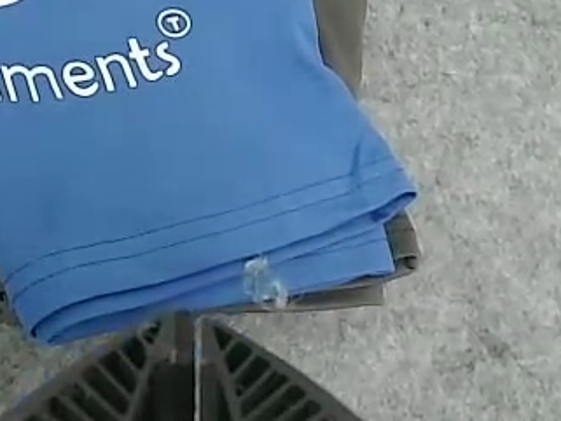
[request] What's nearer the camera in this picture, the spot at pixel (x=95, y=117) or the spot at pixel (x=551, y=145)?
[reply] the spot at pixel (x=95, y=117)
[request] How far from the spot at pixel (x=65, y=311) is the spot at pixel (x=67, y=72)? Round it.
[reply] 9 cm
[request] I'm wondering how far the spot at pixel (x=21, y=212) is from the spot at pixel (x=95, y=117). Round it.
[reply] 5 cm
[request] How far into the scene is the spot at pixel (x=67, y=72), counting from the camera? Round it.
[reply] 27 cm
[request] Compute the depth of the spot at pixel (x=0, y=96) in camera coordinates. Round it.
[reply] 25 cm
[request] How far is the spot at pixel (x=0, y=96) to the spot at pixel (x=551, y=145)? Round it.
[reply] 29 cm
